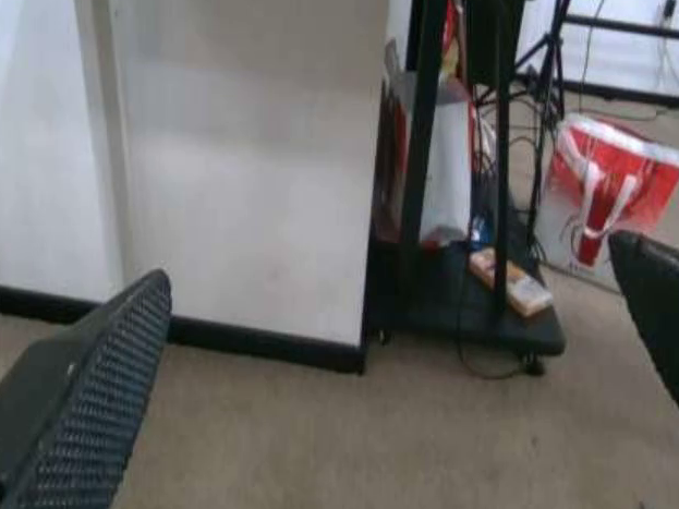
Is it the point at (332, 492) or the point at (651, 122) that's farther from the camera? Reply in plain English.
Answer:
Probably the point at (651, 122).
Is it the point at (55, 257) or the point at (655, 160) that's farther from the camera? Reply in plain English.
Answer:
Probably the point at (655, 160).
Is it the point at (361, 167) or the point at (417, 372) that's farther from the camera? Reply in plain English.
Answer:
Probably the point at (417, 372).
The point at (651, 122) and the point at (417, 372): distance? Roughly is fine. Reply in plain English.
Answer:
It's about 214cm.
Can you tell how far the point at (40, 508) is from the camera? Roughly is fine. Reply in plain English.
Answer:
7cm, roughly.
